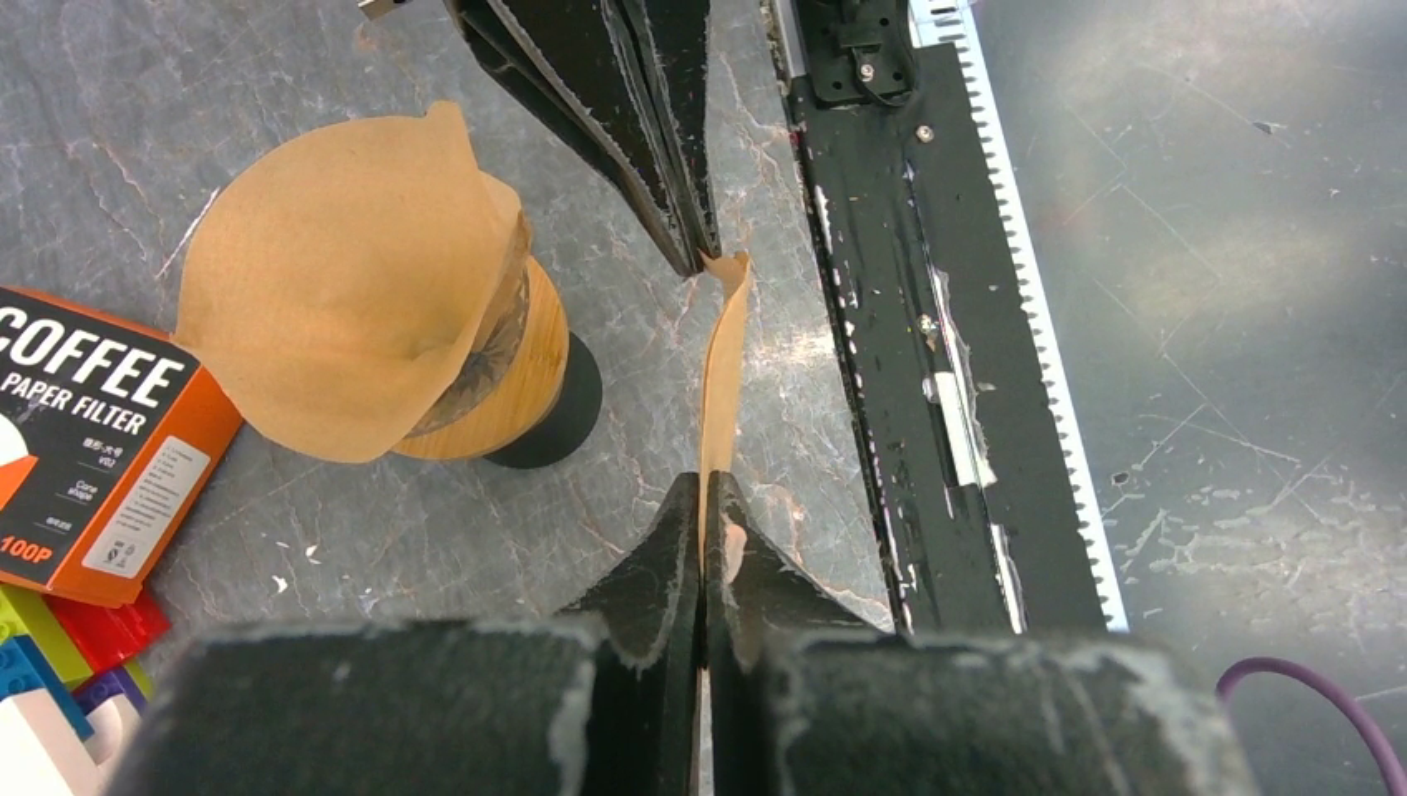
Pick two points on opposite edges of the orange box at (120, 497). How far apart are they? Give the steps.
Physical size ≈ 15.2 cm
Edges: (120, 320), (120, 604)
Apparent size = 604 - 320 = 284 px
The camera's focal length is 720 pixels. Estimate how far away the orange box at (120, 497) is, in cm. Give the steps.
Depth = focal length × physical size / apparent size = 720 × 15.2 / 284 = 38.5 cm
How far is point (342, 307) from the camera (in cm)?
26.4
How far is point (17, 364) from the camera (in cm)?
37.6
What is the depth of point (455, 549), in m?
0.423
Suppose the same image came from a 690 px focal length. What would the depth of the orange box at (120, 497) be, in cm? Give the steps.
Depth = focal length × physical size / apparent size = 690 × 15.2 / 284 = 36.9 cm
